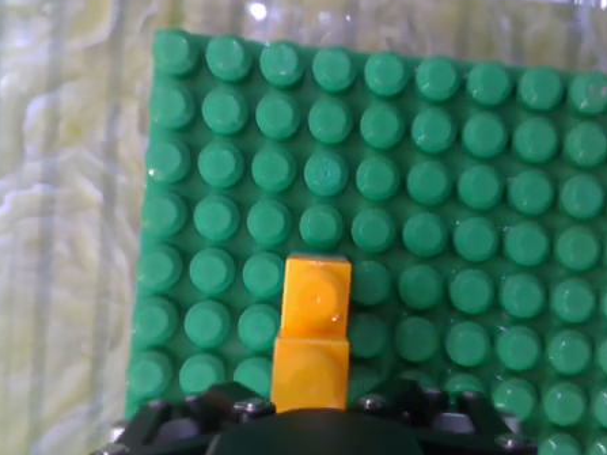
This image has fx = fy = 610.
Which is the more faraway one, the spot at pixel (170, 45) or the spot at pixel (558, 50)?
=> The spot at pixel (558, 50) is farther.
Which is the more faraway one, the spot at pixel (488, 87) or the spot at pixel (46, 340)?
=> The spot at pixel (46, 340) is farther.
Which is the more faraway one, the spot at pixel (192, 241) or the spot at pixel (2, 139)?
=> The spot at pixel (2, 139) is farther.
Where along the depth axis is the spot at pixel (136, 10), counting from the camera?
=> It's about 18.9 inches away.
